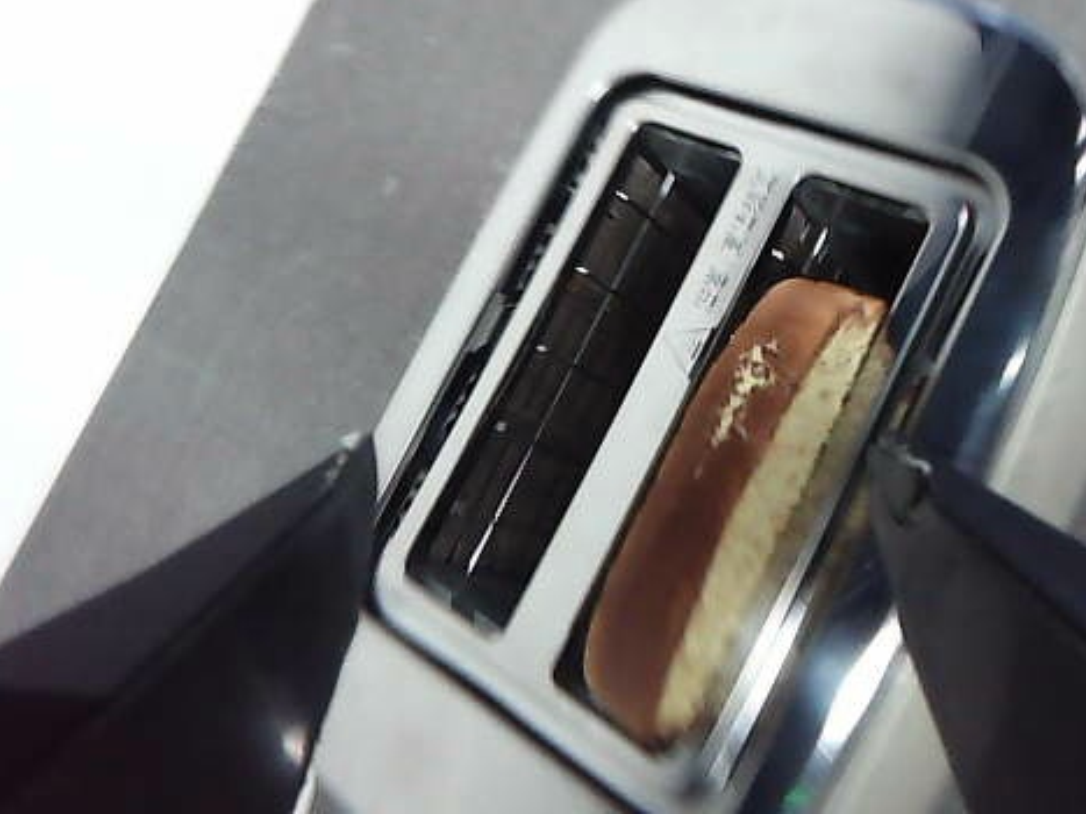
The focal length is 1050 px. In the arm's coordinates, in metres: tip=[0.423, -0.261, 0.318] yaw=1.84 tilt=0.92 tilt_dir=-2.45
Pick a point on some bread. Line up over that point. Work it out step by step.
Bread: at (694, 557)
Going straight down, the gripper lands at: (1037, 668)
Error right in the image ≈ -0.026 m
Error up in the image ≈ 0.004 m
Image right, in the arm's axes = (cos(yaw), sin(yaw)) = (cos(1.84), sin(1.84)) = (-0.266, 0.964)
Image up, in the arm's axes = (-sin(yaw), cos(yaw)) = (-0.964, -0.266)
Move = error right × image right + error up × image up = -0.026 × (-0.266, 0.964) + 0.004 × (-0.964, -0.266) = (0.003, -0.026) m
Goal = tip + move = (0.423, -0.261) + (0.003, -0.026) = (0.426, -0.287) m
Length of the move = √(0.003² + (-0.026)²) = 0.026 m
Lined up already (within 0.02 m)? 0.026 ≥ 0.02, so no
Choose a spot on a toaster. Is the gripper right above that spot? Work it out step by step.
Toaster: at (761, 122)
Going straight down, the gripper lands at: (1037, 668)
Error right in the image ≈ -0.020 m
Error up in the image ≈ 0.125 m
Image right, in the arm's axes = (cos(yaw), sin(yaw)) = (cos(1.84), sin(1.84)) = (-0.266, 0.964)
Image up, in the arm's axes = (-sin(yaw), cos(yaw)) = (-0.964, -0.266)
Move = error right × image right + error up × image up = -0.020 × (-0.266, 0.964) + 0.125 × (-0.964, -0.266) = (-0.115, -0.053) m
Goal = tip + move = (0.423, -0.261) + (-0.115, -0.053) = (0.308, -0.314) m
Length of the move = √((-0.115)² + (-0.053)²) = 0.127 m
Lined up (within 0.02 m)? 0.127 ≥ 0.02, so no
